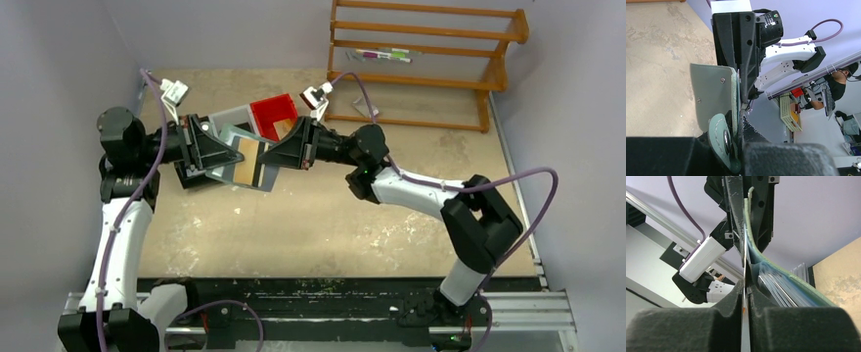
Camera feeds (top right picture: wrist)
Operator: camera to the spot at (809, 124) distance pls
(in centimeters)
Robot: 301.7
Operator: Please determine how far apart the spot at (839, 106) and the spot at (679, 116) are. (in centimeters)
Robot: 325.2
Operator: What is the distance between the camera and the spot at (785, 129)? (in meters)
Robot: 1.036
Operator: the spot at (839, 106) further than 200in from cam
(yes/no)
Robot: No
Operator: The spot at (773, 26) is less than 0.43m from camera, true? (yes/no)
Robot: Yes
